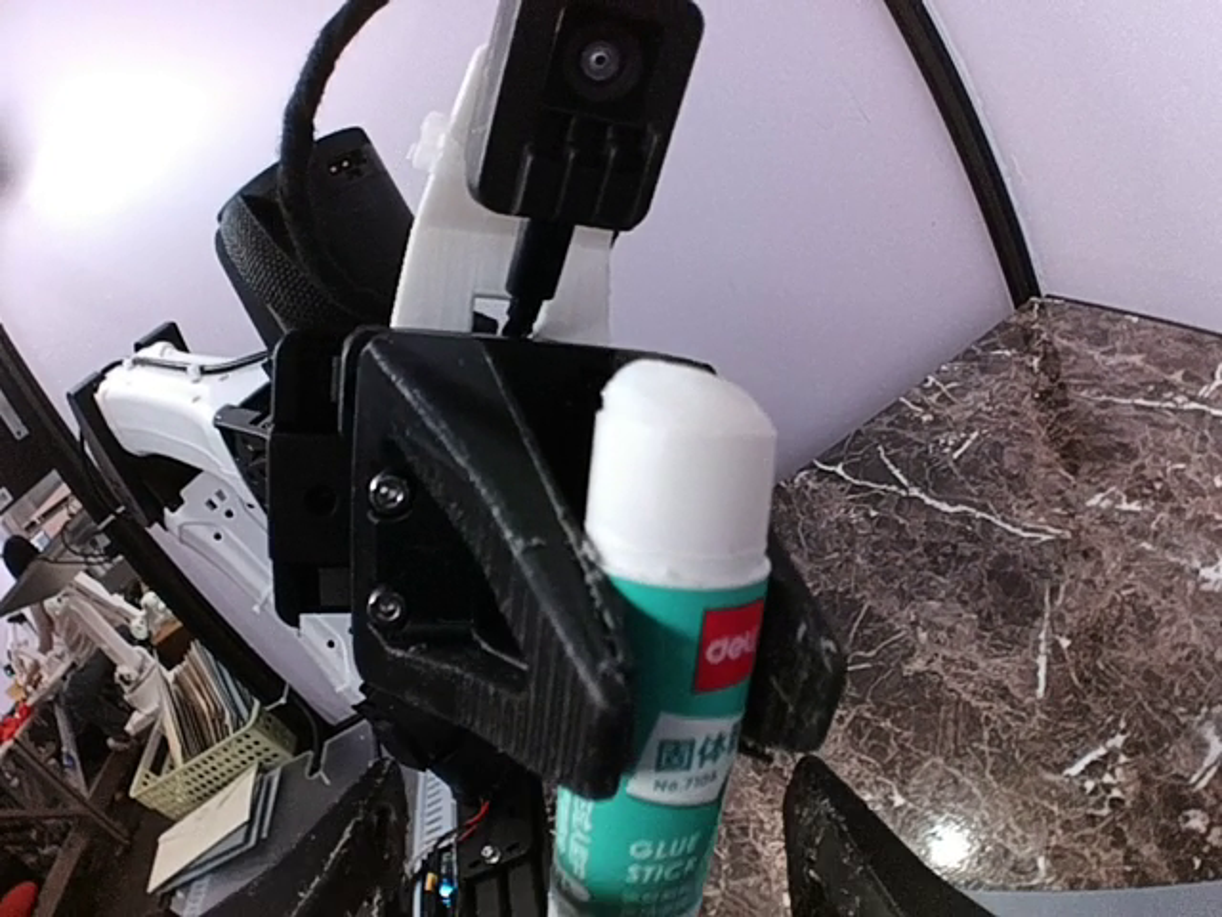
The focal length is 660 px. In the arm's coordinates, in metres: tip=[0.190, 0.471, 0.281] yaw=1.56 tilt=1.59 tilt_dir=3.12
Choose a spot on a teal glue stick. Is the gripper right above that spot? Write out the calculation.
Teal glue stick: at (684, 444)
Going straight down, the gripper lands at: (595, 792)
Gap right in the picture ≈ 0.037 m
Gap up in the picture ≈ -0.003 m
Picture right, in the arm's axes = (cos(yaw), sin(yaw)) = (cos(1.56), sin(1.56)) = (0.011, 1.000)
Picture up, in the arm's axes = (-sin(yaw), cos(yaw)) = (-1.000, 0.011)
Move = gap right × picture right + gap up × picture up = 0.037 × (0.011, 1.000) + (-0.003) × (-1.000, 0.011) = (0.003, 0.037) m
Goal = tip + move = (0.190, 0.471) + (0.003, 0.037) = (0.193, 0.508) m
Length of the move = √(0.003² + 0.037²) = 0.037 m
Lined up (within 0.02 m)? 0.037 ≥ 0.02, so no
